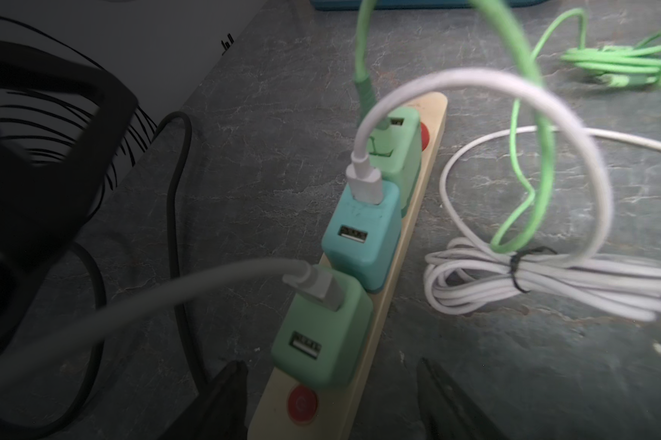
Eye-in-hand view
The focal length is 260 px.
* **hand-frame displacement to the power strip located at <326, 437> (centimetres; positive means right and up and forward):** -0.4, -5.1, 0.5
